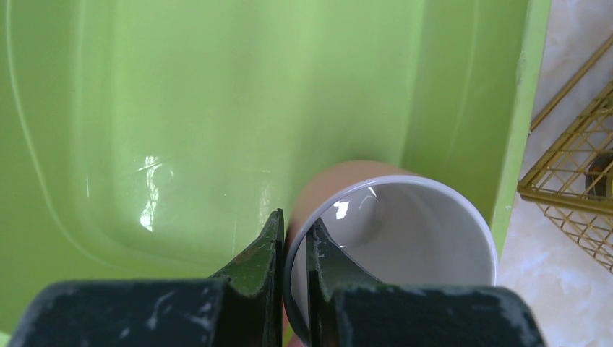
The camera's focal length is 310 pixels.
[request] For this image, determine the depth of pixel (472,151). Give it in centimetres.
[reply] 16.3 centimetres from the camera.
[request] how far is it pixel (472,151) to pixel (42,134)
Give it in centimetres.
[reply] approx 25.4 centimetres
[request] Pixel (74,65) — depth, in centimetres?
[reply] The depth is 20.6 centimetres.
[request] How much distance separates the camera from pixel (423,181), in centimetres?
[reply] Around 10.8 centimetres.
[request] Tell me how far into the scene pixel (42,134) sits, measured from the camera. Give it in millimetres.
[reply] I'd say 193 millimetres.
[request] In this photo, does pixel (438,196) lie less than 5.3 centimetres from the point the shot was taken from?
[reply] No
